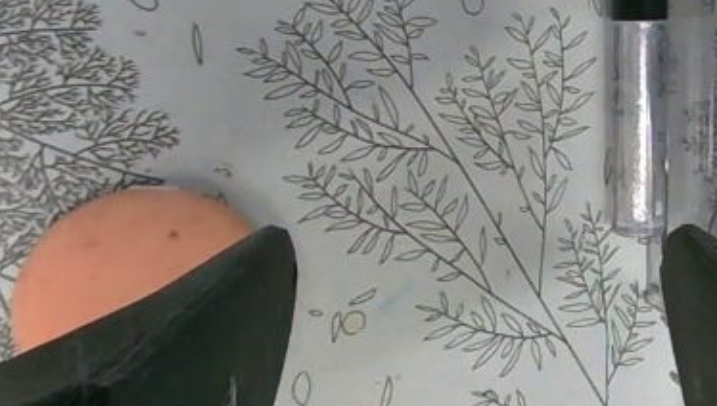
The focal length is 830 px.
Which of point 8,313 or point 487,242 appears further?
point 487,242

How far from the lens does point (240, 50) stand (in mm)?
182

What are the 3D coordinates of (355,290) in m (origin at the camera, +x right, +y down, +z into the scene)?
(0.000, 0.021, 0.203)

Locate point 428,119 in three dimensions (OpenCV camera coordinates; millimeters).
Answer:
(17, -20, 198)

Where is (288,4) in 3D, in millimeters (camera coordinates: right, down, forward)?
(-15, -43, 182)

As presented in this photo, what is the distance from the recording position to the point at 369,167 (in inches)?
7.75

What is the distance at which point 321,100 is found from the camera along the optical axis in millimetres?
190

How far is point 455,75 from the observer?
197mm

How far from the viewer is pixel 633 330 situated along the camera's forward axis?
9.06 inches

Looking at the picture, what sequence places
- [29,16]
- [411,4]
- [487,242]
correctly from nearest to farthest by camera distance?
1. [29,16]
2. [411,4]
3. [487,242]

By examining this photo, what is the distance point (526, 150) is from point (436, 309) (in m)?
0.046

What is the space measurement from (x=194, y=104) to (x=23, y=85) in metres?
0.032

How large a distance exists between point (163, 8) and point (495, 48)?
76mm

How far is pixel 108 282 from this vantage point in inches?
7.05

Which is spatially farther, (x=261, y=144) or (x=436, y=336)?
(x=436, y=336)

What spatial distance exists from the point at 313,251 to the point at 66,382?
0.117m

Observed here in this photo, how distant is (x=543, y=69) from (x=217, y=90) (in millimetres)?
79

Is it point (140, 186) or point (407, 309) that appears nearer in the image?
point (140, 186)

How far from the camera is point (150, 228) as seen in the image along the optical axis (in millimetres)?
178

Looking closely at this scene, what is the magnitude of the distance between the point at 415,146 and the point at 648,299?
0.086m

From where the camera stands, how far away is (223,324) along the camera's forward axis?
0.113 meters

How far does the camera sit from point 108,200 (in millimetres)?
177

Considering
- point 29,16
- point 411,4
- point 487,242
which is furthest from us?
point 487,242
